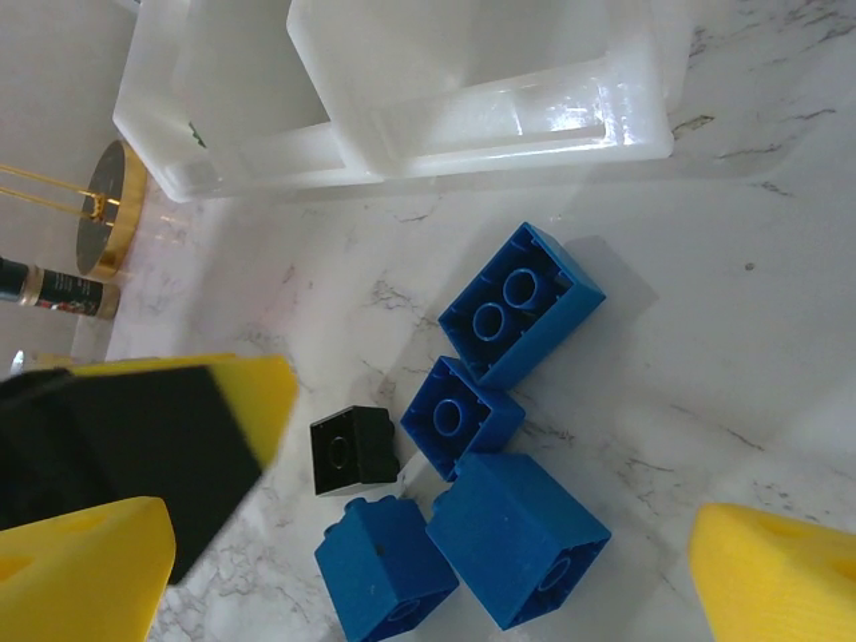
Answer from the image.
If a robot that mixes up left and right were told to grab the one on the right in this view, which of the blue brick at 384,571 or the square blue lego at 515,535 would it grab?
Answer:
The blue brick
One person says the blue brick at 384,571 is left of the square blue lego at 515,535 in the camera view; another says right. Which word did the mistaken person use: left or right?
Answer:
Right
